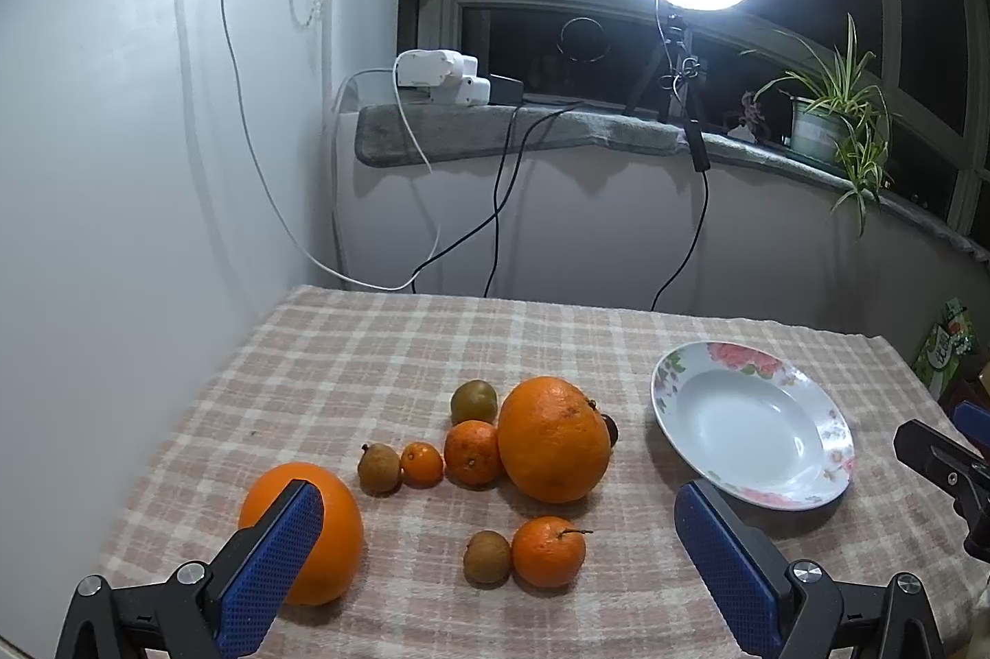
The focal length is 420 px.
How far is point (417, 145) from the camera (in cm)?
48.0
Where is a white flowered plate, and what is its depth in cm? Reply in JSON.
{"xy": [741, 414], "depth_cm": 30.2}
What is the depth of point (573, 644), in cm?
17.0
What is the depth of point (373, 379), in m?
0.33
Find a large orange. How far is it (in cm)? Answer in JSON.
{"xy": [555, 442], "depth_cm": 21.1}
